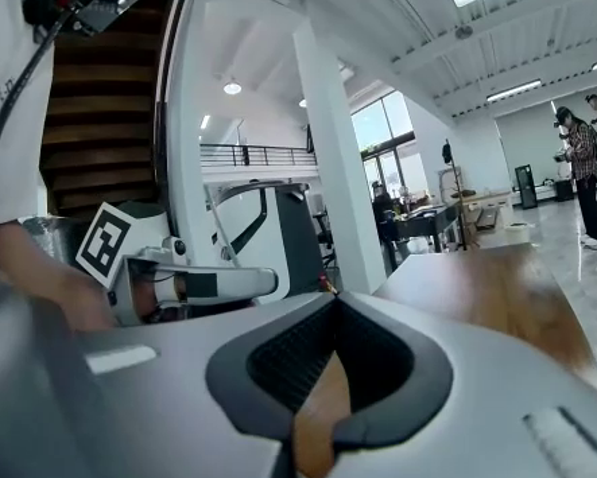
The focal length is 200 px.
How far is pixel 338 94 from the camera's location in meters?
1.147

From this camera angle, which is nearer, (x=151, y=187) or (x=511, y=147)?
(x=151, y=187)

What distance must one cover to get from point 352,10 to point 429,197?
17.675ft

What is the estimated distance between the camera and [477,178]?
3.758 meters

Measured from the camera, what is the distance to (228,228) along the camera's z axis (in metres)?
1.366

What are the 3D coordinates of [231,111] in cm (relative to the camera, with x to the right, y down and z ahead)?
(-241.9, -413.1, 591.4)

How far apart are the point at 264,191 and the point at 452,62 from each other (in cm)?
331.6

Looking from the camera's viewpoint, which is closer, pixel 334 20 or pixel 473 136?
pixel 334 20

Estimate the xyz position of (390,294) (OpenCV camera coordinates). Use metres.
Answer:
(0.312, 0.204, 0.674)

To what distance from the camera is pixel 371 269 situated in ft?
4.025

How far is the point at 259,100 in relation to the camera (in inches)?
250.61

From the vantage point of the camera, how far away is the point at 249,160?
23.089 ft

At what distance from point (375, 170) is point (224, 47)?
238.27 inches

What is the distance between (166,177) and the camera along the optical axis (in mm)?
2311

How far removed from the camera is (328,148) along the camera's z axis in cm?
120.1

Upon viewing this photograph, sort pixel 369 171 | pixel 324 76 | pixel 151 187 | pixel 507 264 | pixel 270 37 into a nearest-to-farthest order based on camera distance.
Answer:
pixel 507 264 < pixel 324 76 < pixel 151 187 < pixel 270 37 < pixel 369 171

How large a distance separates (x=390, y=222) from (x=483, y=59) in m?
3.143

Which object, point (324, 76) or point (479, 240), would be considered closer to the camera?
point (324, 76)

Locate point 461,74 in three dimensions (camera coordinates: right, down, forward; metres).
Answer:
(2.646, -2.632, 1.964)

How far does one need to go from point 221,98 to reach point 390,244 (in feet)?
22.834

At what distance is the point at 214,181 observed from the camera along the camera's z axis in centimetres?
646.5

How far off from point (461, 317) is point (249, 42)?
5.763 m

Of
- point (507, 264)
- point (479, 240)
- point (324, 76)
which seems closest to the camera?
point (507, 264)
